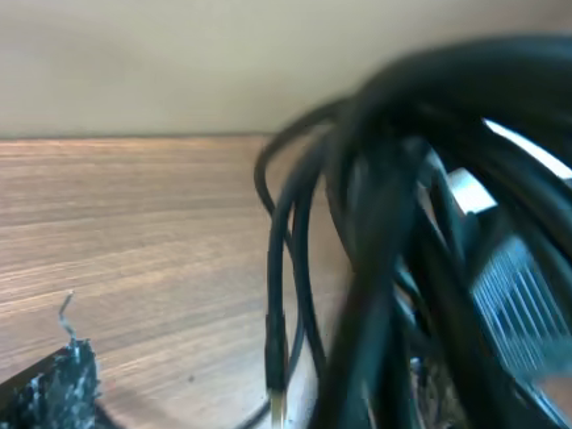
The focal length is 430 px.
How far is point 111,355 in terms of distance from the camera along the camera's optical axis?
364 millimetres

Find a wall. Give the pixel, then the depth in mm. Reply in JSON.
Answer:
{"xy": [105, 57], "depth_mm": 379}

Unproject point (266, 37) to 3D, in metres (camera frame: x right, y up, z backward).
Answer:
(-0.021, 0.185, -0.446)

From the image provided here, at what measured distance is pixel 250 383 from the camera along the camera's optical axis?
1.378 feet

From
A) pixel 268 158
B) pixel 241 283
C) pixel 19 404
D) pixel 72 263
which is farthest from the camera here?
pixel 268 158

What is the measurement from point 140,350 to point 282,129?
37.2 cm

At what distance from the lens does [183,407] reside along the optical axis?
1.228 ft

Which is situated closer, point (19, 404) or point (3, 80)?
point (19, 404)

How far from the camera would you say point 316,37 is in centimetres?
48.0

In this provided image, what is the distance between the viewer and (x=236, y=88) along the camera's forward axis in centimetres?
49.9

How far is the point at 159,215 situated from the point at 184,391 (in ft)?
0.602

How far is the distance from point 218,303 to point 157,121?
0.222 m

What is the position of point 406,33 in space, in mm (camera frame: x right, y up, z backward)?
(152, 228, -545)

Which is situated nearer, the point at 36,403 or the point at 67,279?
the point at 36,403

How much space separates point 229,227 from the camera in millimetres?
501

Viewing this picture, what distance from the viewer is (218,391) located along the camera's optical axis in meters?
0.399

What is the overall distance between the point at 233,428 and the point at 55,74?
0.360 metres

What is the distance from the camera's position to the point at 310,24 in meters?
0.456
